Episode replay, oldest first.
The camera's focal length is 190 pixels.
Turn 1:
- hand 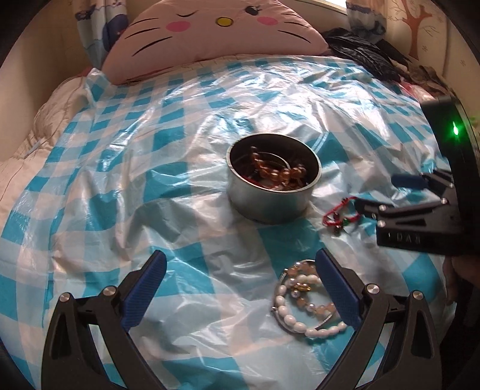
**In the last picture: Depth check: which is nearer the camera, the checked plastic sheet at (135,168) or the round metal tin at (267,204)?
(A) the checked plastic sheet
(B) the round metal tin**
(B)

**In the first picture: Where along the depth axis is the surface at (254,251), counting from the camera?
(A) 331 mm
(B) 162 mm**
(B)

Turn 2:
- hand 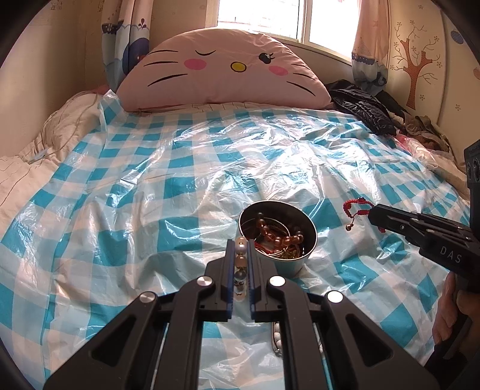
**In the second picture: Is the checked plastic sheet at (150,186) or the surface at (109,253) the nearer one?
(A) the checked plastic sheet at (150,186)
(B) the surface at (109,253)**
(B)

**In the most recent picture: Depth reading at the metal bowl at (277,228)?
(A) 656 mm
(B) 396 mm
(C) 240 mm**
(C)

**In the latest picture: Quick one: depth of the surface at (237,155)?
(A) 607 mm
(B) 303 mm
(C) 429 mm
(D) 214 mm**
(C)

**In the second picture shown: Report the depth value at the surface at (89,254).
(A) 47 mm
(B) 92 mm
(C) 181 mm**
(C)

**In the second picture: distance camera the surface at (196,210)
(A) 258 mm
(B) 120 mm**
(A)

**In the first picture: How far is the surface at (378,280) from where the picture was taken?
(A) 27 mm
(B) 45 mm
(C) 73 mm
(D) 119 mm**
(D)

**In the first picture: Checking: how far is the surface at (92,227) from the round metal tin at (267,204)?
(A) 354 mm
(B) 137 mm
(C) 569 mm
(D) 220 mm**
(D)

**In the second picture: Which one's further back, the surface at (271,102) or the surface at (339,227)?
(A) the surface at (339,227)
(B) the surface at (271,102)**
(B)

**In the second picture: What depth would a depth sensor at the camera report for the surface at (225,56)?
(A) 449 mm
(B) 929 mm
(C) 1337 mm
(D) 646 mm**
(D)

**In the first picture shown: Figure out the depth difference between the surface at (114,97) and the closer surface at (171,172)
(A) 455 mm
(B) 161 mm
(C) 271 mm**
(C)

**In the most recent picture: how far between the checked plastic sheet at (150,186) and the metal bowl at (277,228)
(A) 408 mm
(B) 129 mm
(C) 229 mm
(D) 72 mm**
(C)

